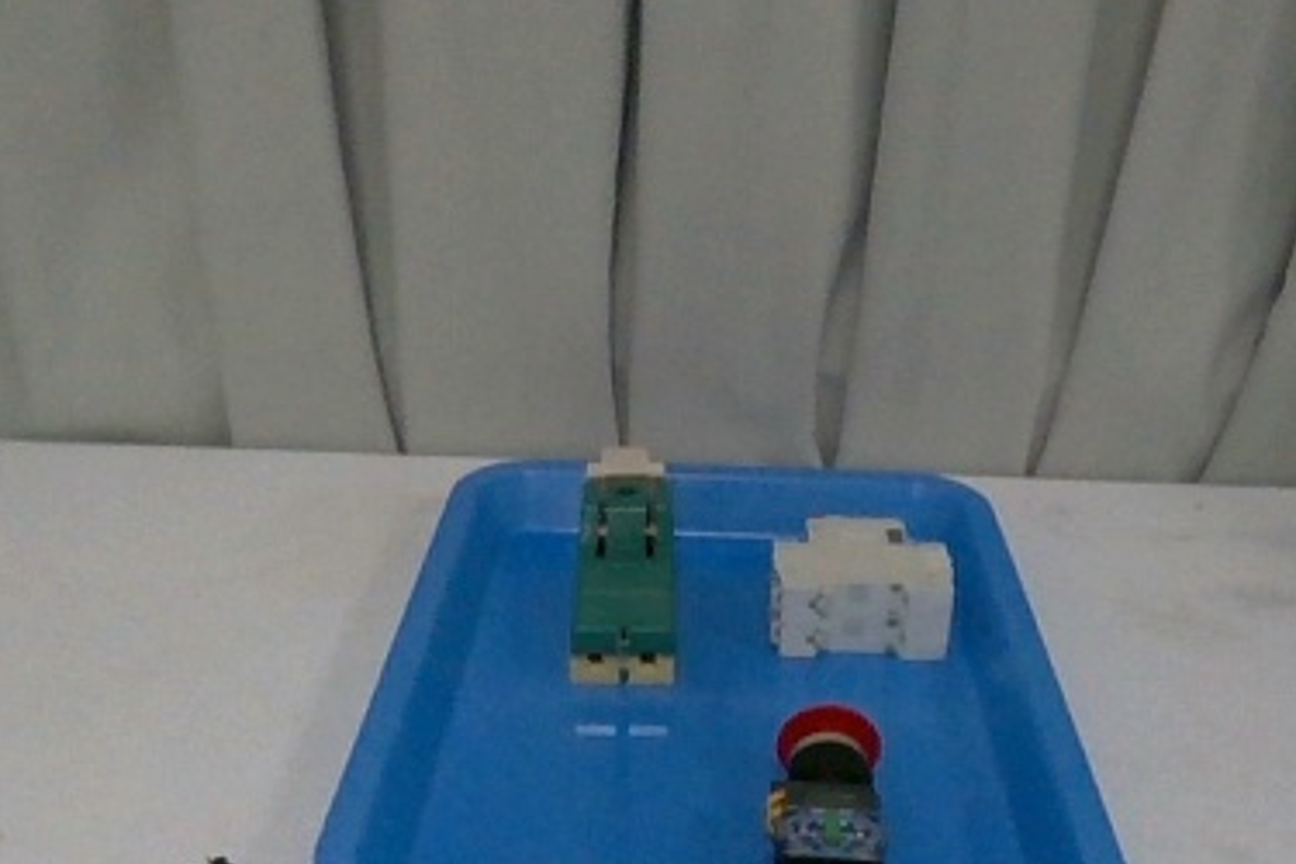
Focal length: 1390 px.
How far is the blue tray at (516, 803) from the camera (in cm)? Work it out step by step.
Physical span ≈ 25.8 cm
Edges: (373, 697), (1071, 722)
Apparent span = sqrt((1071 - 373)^2 + (722 - 697)^2) = 698 px
Distance from the camera = focal length * physical span / apparent span = 1390 * 25.8 / 698 = 51.4 cm
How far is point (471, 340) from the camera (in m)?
0.70
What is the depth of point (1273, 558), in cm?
68.5
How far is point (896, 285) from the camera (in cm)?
67.0
